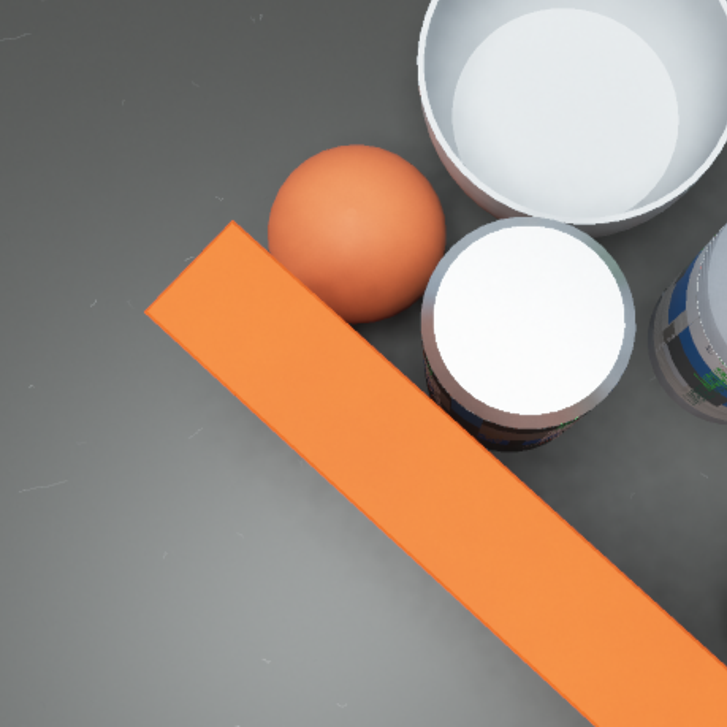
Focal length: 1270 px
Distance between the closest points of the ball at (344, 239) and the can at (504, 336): 0.8 cm
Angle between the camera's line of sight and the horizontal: 82 deg
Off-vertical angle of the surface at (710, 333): 1 deg
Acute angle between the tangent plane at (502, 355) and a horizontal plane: 0 deg
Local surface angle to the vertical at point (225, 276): 90 deg
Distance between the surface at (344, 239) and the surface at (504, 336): 8.8 cm
